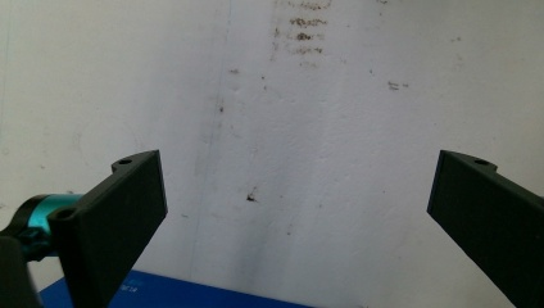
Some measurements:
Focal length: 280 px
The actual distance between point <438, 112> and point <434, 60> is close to 39 millimetres.
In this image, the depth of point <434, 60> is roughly 212 millimetres.
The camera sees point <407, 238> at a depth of 221 millimetres.
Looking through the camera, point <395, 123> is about 216 millimetres away.
